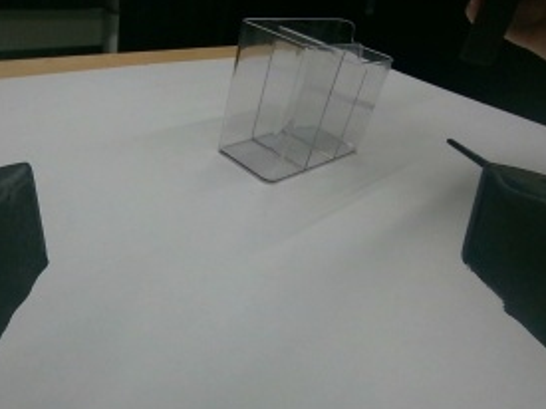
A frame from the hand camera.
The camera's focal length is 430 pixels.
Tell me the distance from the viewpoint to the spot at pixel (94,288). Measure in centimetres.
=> approximately 19.8 cm
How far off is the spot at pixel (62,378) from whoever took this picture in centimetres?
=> approximately 15.9 cm
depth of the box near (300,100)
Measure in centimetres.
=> approximately 29.6 cm
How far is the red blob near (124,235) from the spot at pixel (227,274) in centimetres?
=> no red blob in view
